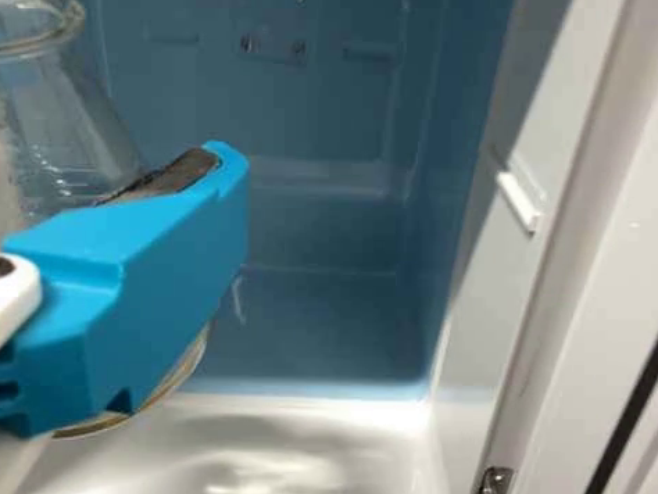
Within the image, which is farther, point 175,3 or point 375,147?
point 375,147

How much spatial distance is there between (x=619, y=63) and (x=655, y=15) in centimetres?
1.4

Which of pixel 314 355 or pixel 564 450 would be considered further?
pixel 314 355

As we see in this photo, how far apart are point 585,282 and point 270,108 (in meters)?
0.243

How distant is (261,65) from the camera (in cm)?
36.4

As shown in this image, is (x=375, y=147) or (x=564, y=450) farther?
(x=375, y=147)

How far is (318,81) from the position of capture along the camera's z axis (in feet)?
1.212

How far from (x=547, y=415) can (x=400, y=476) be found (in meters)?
0.103

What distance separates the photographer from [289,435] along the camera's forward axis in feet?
1.017

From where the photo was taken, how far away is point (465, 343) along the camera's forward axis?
27.5 centimetres

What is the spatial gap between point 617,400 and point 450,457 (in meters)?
0.120

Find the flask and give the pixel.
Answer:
(4,74)

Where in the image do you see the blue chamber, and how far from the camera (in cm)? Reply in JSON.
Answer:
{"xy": [325, 185], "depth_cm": 40.4}

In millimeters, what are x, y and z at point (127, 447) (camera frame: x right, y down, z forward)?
(-99, 98, 299)

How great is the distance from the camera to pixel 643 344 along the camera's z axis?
0.559ft

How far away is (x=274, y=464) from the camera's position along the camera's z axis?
0.970 feet

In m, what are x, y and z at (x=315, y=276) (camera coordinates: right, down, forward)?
(-0.009, 0.021, 0.424)

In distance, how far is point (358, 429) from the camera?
0.316 metres

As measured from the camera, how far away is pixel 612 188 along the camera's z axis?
0.174 m
